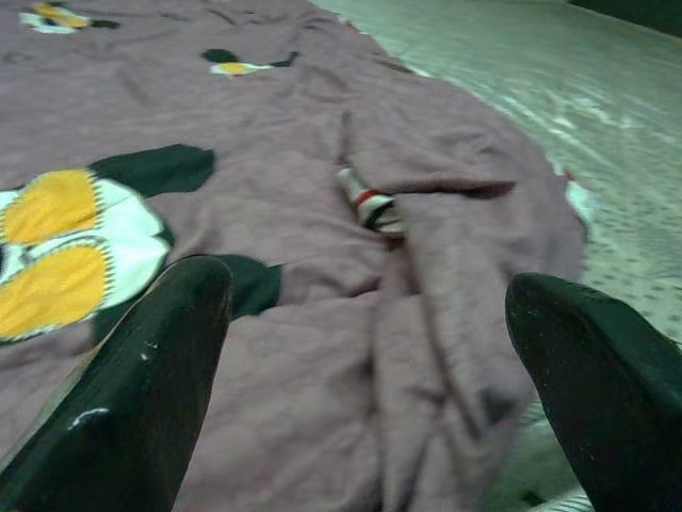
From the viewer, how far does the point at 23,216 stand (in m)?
0.301

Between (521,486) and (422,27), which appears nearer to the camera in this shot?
(521,486)

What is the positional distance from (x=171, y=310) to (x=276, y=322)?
0.501 ft

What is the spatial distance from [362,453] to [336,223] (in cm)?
18.3

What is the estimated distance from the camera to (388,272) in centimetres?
27.4

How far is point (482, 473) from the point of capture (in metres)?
0.138

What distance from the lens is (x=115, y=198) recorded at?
31.8 centimetres

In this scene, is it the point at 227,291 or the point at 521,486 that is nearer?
the point at 227,291

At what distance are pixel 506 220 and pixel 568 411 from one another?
0.490 feet

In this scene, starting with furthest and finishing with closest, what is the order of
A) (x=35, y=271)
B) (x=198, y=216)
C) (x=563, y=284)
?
1. (x=198, y=216)
2. (x=35, y=271)
3. (x=563, y=284)

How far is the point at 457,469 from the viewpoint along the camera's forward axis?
0.139m

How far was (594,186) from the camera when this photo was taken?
18.82 inches

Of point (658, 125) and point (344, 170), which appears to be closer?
point (344, 170)

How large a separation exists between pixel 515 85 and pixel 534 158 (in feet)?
1.205

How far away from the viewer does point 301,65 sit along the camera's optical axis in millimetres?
636

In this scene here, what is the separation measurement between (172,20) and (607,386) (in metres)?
0.859

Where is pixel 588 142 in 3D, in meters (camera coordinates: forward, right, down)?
(0.578, 0.328, -0.149)

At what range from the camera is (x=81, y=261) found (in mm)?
271

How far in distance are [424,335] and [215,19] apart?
2.607 feet

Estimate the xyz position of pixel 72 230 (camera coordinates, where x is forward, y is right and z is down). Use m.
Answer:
(0.292, -0.183, -0.015)

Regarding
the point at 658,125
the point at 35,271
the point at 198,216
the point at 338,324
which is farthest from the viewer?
the point at 658,125

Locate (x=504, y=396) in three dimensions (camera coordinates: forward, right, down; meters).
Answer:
(0.150, 0.056, 0.050)

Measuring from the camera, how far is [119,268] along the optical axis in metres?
0.267
